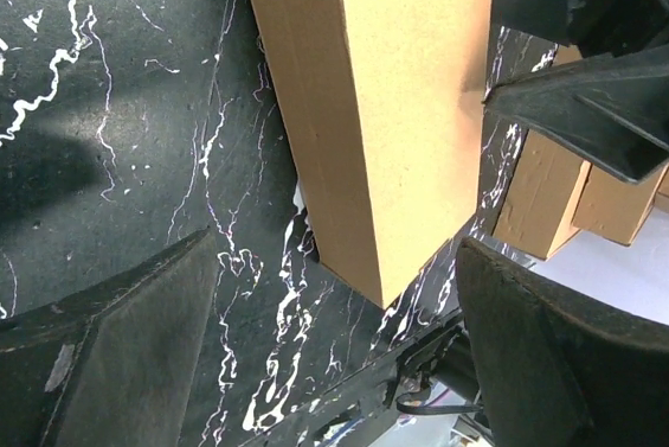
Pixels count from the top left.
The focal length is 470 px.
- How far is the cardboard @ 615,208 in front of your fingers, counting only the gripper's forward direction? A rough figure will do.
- approx. 22 cm
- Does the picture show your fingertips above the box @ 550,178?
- no
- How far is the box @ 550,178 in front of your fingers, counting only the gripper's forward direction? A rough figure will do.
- approx. 23 cm
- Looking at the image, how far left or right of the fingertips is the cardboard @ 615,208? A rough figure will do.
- right by 29 cm
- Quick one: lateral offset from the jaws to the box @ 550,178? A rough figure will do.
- right by 22 cm
